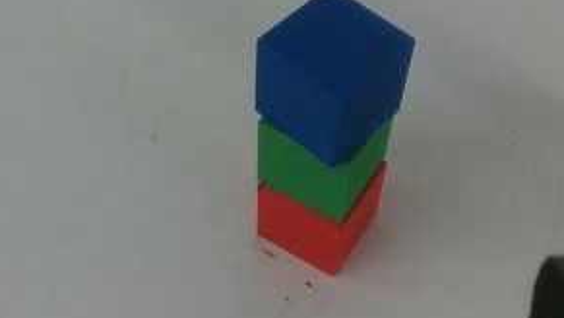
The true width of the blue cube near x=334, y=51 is 6.8 cm.
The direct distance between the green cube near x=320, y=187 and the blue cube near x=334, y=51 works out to 7.5 cm.
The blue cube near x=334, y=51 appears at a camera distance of 37.4 cm.
